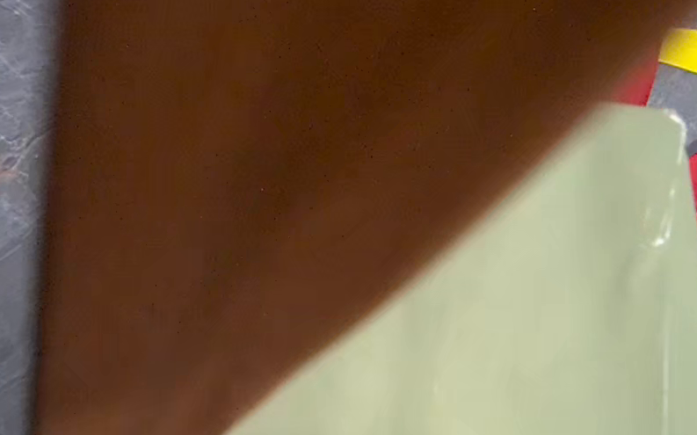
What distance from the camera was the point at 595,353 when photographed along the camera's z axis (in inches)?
4.76

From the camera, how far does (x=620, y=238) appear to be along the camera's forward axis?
137 mm

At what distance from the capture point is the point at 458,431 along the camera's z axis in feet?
0.357

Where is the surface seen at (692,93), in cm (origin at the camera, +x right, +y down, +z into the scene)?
(15.1, -4.8, 28.1)

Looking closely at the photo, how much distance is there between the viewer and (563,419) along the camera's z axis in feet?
0.371

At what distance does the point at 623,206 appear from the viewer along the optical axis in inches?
5.56

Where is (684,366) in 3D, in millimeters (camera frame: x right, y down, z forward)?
(68, 29, 120)

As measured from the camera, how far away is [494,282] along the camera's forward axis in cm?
12.8

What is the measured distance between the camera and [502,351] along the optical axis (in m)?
0.120

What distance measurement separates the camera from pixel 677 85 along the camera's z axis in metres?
0.281

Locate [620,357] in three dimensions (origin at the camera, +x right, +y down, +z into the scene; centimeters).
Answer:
(5.5, 2.7, 12.1)

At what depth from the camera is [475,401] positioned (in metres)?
0.113
